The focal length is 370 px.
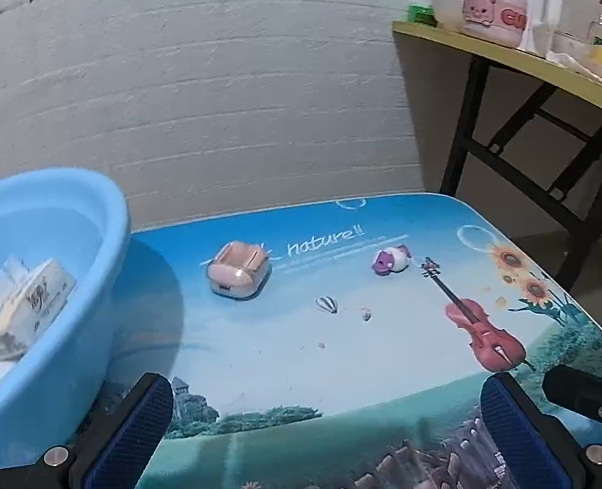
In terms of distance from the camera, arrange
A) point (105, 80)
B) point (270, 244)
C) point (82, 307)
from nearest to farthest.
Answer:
1. point (82, 307)
2. point (270, 244)
3. point (105, 80)

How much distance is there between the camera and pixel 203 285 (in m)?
0.285

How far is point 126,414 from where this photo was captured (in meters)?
0.081

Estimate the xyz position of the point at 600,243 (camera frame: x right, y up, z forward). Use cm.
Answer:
(136.3, 3.0, 128.9)

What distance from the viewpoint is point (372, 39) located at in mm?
687

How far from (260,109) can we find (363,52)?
0.250 metres

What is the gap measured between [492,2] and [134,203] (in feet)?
2.584

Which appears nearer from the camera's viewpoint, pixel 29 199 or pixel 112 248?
pixel 112 248

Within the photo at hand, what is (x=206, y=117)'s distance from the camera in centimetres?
70.2

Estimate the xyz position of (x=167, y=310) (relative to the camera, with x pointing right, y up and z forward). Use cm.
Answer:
(-10.1, -4.8, 26.1)

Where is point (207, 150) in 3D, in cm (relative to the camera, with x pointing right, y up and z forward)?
(-19.7, 19.8, 74.7)

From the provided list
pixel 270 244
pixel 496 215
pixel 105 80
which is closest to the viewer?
pixel 270 244

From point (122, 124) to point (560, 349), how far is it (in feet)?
2.547

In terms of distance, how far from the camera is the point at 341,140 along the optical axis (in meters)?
0.818

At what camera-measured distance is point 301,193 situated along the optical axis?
0.873 meters

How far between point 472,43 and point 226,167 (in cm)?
54.5

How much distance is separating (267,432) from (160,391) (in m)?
0.110

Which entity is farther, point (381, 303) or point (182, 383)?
point (381, 303)

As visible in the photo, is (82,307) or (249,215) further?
(249,215)

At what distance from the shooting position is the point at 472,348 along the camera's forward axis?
23.8 centimetres

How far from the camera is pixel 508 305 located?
27.6cm

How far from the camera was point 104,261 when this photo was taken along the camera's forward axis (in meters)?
0.152

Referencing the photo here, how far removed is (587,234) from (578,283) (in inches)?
35.92
